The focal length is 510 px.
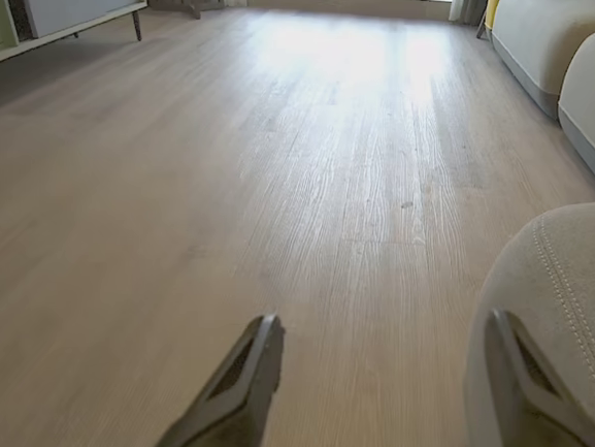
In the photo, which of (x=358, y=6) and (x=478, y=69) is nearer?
(x=478, y=69)

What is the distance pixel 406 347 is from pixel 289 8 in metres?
3.219

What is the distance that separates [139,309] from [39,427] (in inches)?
9.41

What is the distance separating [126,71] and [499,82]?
4.981ft

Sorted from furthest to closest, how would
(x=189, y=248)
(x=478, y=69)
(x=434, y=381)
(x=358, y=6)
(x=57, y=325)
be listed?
(x=358, y=6), (x=478, y=69), (x=189, y=248), (x=57, y=325), (x=434, y=381)

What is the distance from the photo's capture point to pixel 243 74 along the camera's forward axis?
7.070 feet

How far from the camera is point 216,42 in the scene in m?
2.652

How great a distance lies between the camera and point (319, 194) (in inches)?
48.50

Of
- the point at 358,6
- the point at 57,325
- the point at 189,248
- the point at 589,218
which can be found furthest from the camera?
the point at 358,6

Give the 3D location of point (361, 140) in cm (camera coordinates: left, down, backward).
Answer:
(-19.3, -24.6, -152.5)

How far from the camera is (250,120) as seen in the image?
5.548 ft

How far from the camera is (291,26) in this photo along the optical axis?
3.024 meters

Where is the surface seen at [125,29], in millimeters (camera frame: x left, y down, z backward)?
(886, -1013, -2866)

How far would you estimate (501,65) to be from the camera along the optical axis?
7.607 feet

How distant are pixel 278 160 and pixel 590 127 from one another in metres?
0.823

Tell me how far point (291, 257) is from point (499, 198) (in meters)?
0.546

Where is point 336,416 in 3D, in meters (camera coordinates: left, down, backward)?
(-0.053, 0.260, -0.675)

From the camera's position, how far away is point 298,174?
1.327 meters

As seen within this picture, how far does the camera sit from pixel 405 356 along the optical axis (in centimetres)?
75.8

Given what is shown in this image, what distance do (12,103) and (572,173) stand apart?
177.9cm

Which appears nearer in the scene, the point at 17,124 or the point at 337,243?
the point at 337,243

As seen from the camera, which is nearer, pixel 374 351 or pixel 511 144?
pixel 374 351

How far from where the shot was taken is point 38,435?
27.01 inches
